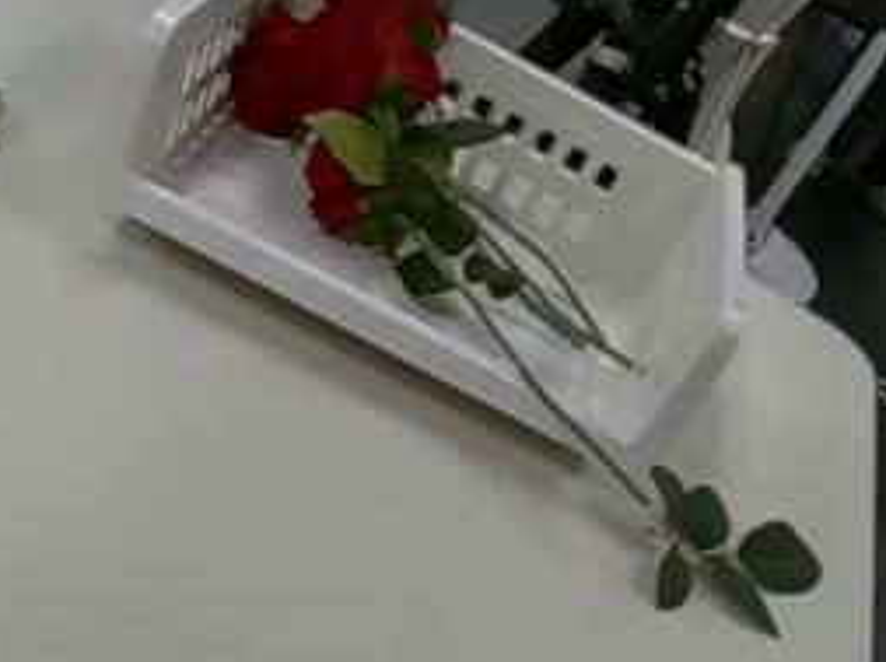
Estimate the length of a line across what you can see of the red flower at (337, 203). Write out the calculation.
True size ≈ 4.9 cm
Opposite edges: (307, 165), (355, 225)
Size in the image = √((355 - 307)² + (225 - 165)²) = 77 px
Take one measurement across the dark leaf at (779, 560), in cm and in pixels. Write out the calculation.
True size ≈ 4.9 cm
Opposite edges: (752, 533), (809, 590)
Size in the image = √((809 - 752)² + (590 - 533)²) = 81 px
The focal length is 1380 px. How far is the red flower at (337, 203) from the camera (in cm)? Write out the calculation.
Depth = focal length × true size / size in the image = 1380 × 4.9 / 77 = 87.8 cm
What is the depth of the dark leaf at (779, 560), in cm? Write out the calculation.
Depth = focal length × true size / size in the image = 1380 × 4.9 / 81 = 83.5 cm
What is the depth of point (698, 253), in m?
0.894
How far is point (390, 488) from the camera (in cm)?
72.0
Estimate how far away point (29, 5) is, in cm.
95.0
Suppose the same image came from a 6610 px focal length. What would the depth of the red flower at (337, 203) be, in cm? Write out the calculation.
Depth = focal length × true size / size in the image = 6610 × 4.9 / 77 = 420.6 cm
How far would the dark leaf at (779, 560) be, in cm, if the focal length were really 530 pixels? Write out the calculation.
Depth = focal length × true size / size in the image = 530 × 4.9 / 81 = 32.1 cm
